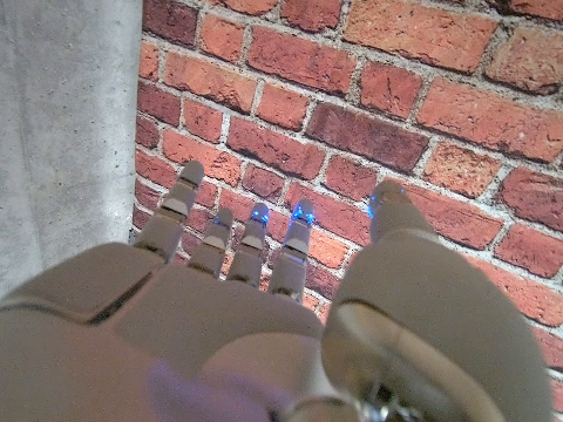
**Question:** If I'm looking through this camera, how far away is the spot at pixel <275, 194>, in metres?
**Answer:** 0.516 m

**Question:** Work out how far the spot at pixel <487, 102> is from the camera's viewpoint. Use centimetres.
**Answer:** 37.7 cm

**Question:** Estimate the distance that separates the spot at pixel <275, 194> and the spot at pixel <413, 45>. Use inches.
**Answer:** 11.8 in

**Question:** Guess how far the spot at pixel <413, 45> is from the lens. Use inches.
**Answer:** 15.1 in

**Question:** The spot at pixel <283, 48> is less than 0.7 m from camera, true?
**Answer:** Yes

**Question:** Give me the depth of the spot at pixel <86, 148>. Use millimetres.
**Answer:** 549 mm

